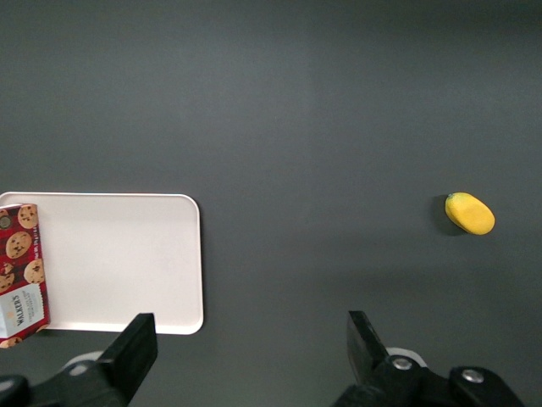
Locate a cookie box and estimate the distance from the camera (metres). 19,273, 0.580 metres
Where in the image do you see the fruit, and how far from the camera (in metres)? 470,213, 0.510 metres
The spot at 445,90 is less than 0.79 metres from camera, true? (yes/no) yes
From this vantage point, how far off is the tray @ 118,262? approx. 0.610 metres
